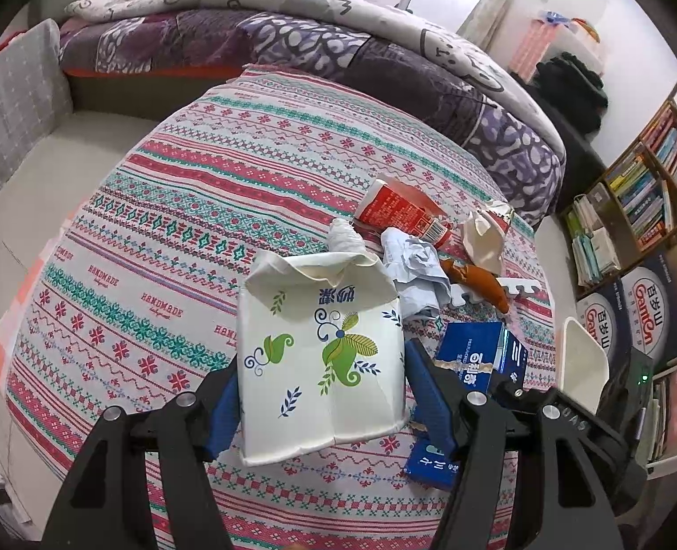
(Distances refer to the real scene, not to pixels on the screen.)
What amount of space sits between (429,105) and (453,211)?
0.851 ft

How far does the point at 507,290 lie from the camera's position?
27.0 centimetres

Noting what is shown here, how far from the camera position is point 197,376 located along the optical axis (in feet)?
0.552

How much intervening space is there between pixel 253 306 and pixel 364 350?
0.143 ft

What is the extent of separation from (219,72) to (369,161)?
1.391 ft

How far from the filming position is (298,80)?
1.282 feet

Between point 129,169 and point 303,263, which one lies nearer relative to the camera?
point 303,263

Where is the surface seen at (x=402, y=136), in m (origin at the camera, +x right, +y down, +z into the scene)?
(0.096, -0.206, 0.365)

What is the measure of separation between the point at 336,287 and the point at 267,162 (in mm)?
229

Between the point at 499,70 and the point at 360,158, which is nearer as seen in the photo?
the point at 360,158

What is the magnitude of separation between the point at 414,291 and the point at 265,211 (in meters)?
0.151

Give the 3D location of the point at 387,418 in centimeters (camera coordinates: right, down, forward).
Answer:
(1.8, 5.3, 9.1)

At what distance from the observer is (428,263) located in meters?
0.200

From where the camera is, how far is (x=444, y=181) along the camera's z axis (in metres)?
0.335

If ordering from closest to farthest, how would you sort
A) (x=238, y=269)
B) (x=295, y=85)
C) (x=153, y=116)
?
(x=238, y=269)
(x=295, y=85)
(x=153, y=116)

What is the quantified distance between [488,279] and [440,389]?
20.9 cm

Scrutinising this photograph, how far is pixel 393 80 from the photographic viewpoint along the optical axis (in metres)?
0.405

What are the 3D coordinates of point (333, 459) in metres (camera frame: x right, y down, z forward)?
(-0.003, 0.135, 0.168)

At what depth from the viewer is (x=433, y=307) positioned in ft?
0.632

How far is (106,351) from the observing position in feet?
0.492

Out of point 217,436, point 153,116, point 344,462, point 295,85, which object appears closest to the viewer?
point 217,436

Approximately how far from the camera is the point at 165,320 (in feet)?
0.582

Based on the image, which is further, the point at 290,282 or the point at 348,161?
the point at 348,161
